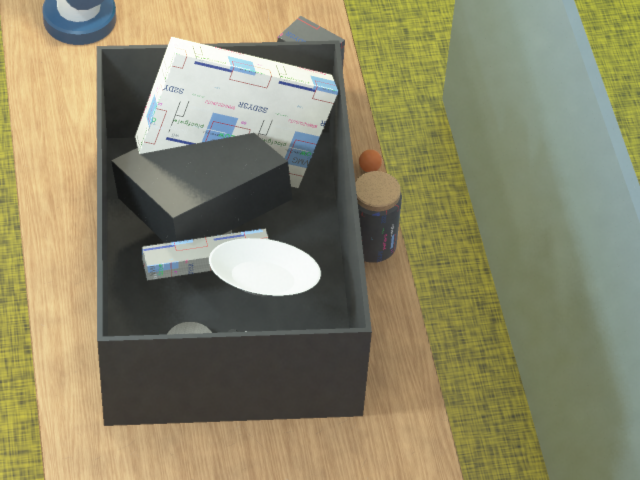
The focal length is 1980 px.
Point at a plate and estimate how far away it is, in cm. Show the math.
Position in the image: (264, 267)
Edges: (210, 257), (319, 278)
Apparent span = sqrt((319 - 210)**2 + (278 - 257)**2) = 111 px
Actual span ~ 17.0 cm
Distance from the camera = focal length * actual span / apparent span = 1980 * 17.0 / 111 = 303.2 cm
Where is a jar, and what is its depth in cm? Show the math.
Position in the image: (378, 214)
Edges: (359, 218), (399, 214)
Apparent span = sqrt((399 - 359)**2 + (218 - 214)**2) = 40 px
Actual span ~ 6.5 cm
Distance from the camera = focal length * actual span / apparent span = 1980 * 6.5 / 40 = 321.8 cm
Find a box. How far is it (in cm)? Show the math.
Position in the image: (236, 103)
Edges: (151, 94), (320, 134)
Apparent span = sqrt((320 - 151)**2 + (134 - 94)**2) = 174 px
Actual span ~ 28.6 cm
Distance from the camera = focal length * actual span / apparent span = 1980 * 28.6 / 174 = 325.4 cm
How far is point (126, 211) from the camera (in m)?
3.303
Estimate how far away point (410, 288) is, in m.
3.228
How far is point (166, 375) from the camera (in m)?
2.942
